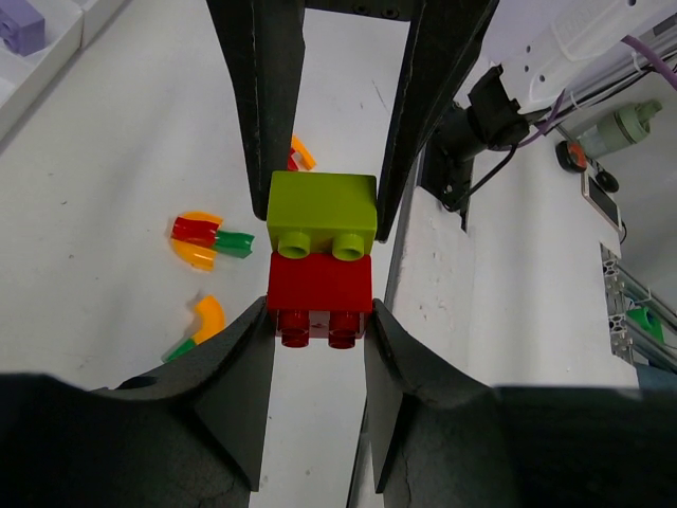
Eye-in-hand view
Which object has the greater depth, the surface at (39, 355) or the red lego at (317, 302)? Answer in a sentence.
Answer: I think the surface at (39, 355).
Which object has the greater depth, the surface at (383, 286) or the surface at (33, 312)? Answer in a sentence.
Answer: I think the surface at (383, 286).
Which object has the greater depth, the surface at (91, 359) or the surface at (654, 193)? Answer in a sentence.
Answer: I think the surface at (654, 193).
Which object has the greater depth, the surface at (478, 139) or the surface at (67, 186)? Answer in a sentence.
Answer: I think the surface at (478, 139).
Report the point-to-point distance between the red lego at (317, 302) and the surface at (478, 139). I need it in centimeters. Answer in a sentence.
Answer: My estimate is 49.3 cm.
